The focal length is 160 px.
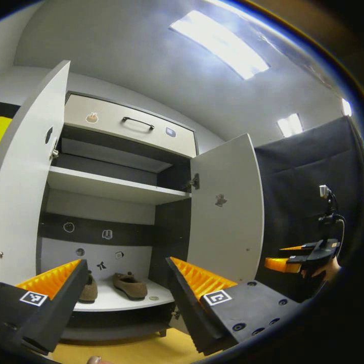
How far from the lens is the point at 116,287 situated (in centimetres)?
47.9

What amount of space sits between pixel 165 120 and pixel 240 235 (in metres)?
0.523

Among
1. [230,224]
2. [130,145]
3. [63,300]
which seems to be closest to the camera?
[63,300]

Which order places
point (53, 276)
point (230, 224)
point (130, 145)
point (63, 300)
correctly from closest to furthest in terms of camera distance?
point (63, 300), point (53, 276), point (230, 224), point (130, 145)

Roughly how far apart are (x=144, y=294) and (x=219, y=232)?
36.9 cm

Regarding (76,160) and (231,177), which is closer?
(231,177)

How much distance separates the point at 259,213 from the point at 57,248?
26.14 inches

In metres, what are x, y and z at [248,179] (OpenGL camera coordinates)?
(0.167, 0.006, -0.374)

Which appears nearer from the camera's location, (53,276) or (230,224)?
(53,276)

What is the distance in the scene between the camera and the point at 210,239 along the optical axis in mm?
415

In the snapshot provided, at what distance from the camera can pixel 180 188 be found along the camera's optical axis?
61.5cm

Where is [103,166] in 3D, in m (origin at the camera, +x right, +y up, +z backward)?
(-0.332, 0.075, -0.628)

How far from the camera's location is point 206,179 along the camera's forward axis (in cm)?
49.6

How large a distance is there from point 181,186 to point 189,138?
0.729 ft

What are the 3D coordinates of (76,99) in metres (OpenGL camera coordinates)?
(-0.331, 0.341, -0.405)

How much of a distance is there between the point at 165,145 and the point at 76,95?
0.389m

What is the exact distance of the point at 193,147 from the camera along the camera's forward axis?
2.089ft

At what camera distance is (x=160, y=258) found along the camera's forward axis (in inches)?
23.29

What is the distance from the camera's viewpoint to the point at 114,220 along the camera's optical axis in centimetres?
60.2

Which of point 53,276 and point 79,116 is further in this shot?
point 79,116

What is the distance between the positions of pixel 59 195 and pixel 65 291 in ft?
1.915

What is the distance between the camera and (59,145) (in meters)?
0.453

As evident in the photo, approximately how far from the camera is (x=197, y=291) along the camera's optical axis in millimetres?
85
